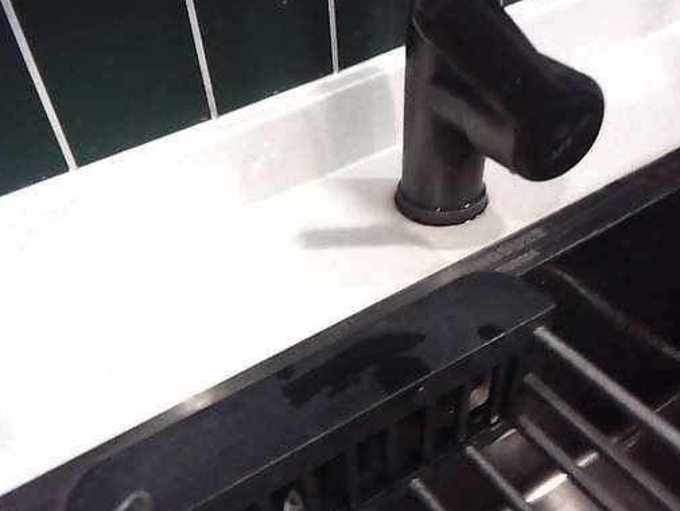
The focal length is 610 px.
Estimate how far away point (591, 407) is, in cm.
39.4
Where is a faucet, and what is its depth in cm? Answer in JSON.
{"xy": [484, 96], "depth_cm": 21.9}
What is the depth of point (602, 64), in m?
0.435
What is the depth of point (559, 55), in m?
0.418
